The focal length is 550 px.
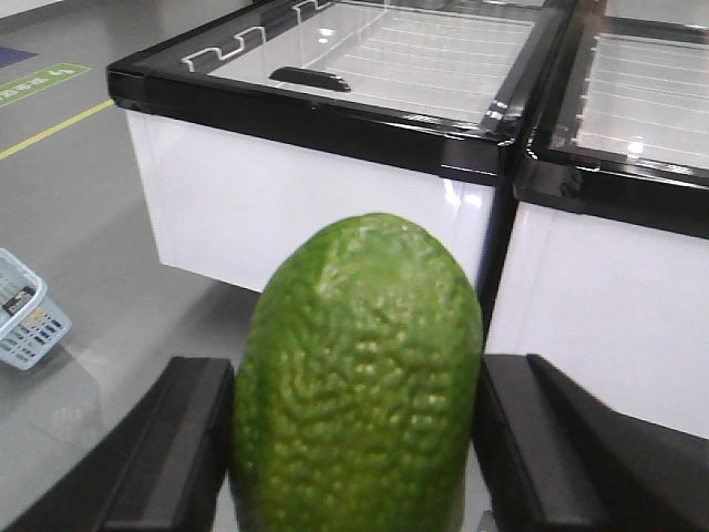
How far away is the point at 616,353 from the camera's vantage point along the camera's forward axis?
0.910m

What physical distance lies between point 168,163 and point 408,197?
50.6 cm

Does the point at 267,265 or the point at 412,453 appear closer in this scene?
the point at 412,453

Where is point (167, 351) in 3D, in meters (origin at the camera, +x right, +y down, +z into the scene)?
(-0.535, 0.310, 1.578)

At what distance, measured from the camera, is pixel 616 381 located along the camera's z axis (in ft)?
3.084

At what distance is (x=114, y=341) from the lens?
162.8 cm

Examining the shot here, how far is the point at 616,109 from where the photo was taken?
990mm

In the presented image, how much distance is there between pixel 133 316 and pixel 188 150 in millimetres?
850

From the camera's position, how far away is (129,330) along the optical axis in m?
1.661

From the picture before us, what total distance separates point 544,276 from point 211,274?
72.2 cm

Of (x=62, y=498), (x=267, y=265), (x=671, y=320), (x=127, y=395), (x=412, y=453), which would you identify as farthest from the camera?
(x=127, y=395)

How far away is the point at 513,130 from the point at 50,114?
9.200 feet

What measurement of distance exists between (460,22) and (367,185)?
0.734 m

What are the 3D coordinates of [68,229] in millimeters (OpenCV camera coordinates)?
(-1070, -52, 2065)

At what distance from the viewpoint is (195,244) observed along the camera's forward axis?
1213mm

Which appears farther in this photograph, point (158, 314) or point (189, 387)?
point (158, 314)

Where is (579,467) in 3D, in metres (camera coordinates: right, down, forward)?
(0.035, 0.035, 0.087)

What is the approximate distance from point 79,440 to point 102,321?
42.3 centimetres

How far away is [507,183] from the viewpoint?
0.842 m

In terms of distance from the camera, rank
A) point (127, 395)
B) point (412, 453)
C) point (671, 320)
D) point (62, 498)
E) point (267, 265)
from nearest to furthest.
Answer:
1. point (62, 498)
2. point (412, 453)
3. point (671, 320)
4. point (267, 265)
5. point (127, 395)

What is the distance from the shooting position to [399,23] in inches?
56.95

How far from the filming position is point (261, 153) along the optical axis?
3.245ft

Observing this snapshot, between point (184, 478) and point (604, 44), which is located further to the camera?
point (604, 44)
